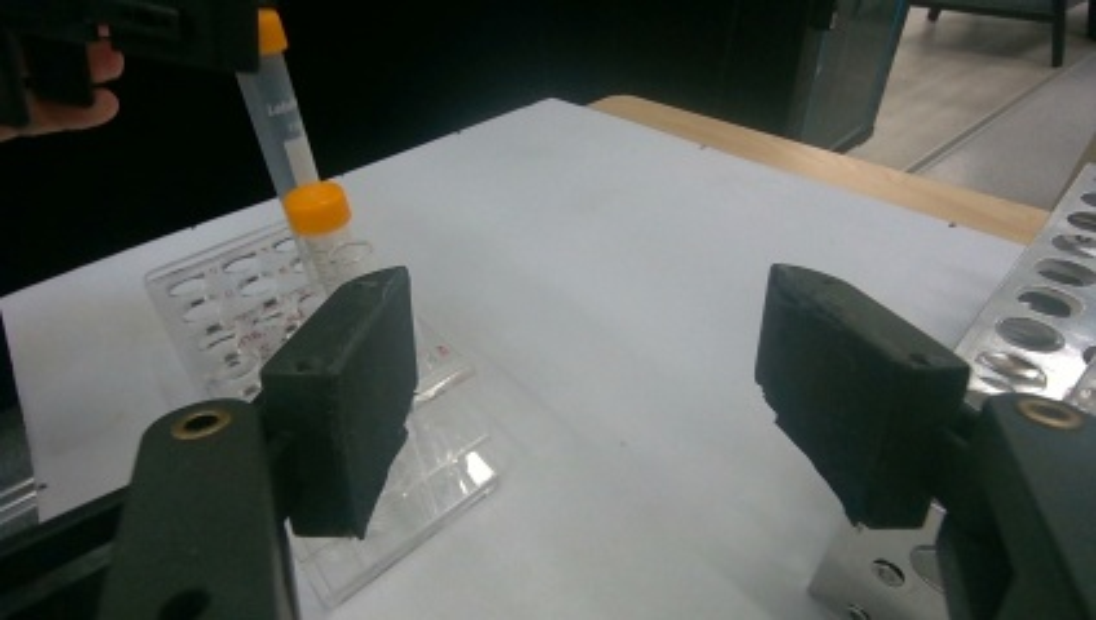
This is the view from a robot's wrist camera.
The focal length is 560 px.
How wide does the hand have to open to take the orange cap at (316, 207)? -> 2 cm.
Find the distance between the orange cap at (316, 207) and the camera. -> 19 cm.
